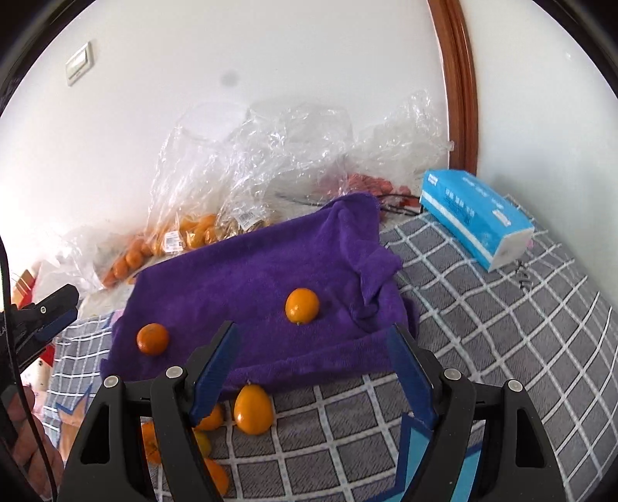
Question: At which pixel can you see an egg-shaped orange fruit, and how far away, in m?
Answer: [254, 409], 0.152m

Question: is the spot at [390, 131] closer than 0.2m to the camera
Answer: no

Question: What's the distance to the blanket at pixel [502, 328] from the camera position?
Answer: about 0.166m

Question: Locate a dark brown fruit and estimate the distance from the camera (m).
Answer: not in view

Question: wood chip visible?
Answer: no

